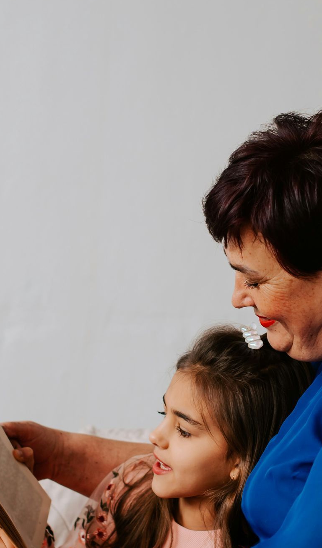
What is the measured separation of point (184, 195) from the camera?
94.7 inches

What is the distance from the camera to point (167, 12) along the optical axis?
244cm

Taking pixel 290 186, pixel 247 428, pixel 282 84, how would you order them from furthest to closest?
pixel 282 84 > pixel 247 428 > pixel 290 186

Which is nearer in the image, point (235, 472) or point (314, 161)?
point (314, 161)

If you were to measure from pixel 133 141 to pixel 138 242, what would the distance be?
28 centimetres

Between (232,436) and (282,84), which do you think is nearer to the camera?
(232,436)

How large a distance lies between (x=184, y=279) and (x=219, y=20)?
0.70 m

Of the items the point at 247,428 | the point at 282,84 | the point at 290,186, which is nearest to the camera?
the point at 290,186

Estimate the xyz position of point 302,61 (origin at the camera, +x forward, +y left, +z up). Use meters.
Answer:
(2.37, -0.37, 0.56)

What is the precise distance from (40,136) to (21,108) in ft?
0.32

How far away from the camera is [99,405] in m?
2.46

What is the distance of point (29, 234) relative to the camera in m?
2.47

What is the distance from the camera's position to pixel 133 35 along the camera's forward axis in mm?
2451

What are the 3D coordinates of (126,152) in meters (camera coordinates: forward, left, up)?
(2.43, 0.10, 0.33)

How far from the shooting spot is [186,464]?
1.40 m

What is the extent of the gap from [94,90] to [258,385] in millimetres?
1288

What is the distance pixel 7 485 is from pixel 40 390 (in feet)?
4.15

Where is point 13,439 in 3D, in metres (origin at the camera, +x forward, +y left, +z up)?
(1.53, 0.26, -0.29)

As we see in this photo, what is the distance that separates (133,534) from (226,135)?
1.26 m

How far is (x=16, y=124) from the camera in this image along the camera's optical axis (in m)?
2.49

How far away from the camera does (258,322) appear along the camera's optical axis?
2302mm

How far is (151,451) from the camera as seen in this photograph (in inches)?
64.6

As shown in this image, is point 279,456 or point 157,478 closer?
point 279,456
